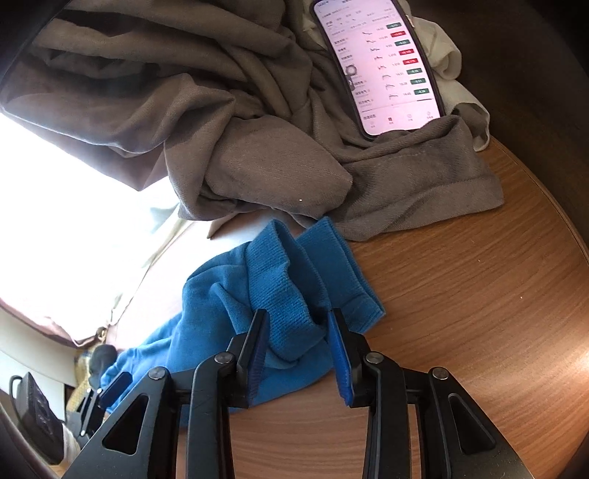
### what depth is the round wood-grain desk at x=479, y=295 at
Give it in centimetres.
9.2 cm

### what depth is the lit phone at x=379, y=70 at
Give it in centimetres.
12.3 cm

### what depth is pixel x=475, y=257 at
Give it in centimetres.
10.0 cm

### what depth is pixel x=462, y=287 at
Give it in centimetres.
10.0 cm

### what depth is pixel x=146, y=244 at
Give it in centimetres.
48.1 cm

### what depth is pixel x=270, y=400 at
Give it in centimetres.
13.9 cm

